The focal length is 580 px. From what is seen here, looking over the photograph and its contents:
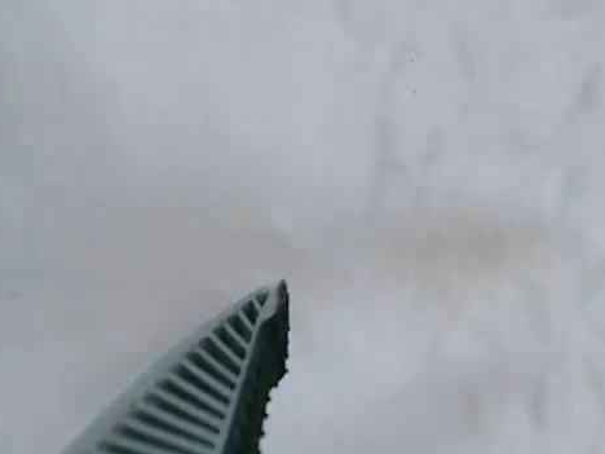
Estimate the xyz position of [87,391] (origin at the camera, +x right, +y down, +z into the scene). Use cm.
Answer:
(-5.5, 4.2, 15.6)

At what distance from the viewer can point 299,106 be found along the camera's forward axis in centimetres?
14.9

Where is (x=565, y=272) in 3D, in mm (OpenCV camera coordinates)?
(67, 11, 145)

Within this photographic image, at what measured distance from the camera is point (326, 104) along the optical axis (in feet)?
0.48

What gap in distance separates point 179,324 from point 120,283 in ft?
0.06

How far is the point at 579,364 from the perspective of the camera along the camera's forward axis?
0.15m

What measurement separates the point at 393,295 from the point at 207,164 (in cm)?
5.8

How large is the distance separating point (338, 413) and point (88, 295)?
0.07 m

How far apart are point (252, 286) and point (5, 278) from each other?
64 mm

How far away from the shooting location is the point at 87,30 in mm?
152

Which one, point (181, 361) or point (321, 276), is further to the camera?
point (321, 276)

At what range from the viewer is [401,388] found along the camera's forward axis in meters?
0.15

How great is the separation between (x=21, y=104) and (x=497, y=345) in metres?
0.14

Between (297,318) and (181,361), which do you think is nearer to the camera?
(181,361)

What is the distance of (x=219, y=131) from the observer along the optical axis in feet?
0.49

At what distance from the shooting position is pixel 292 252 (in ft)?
0.49

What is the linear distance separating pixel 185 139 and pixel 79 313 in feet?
0.17

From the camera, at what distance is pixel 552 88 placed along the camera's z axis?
0.14 meters

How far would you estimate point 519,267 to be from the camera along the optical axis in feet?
0.48

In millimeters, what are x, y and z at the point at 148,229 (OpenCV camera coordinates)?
(-40, 1, 153)
